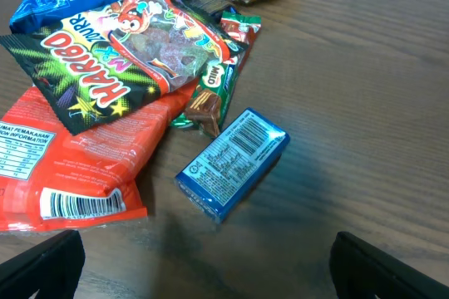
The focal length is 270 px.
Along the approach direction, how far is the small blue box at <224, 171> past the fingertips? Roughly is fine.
Something like 8 cm.
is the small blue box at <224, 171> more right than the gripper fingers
Yes
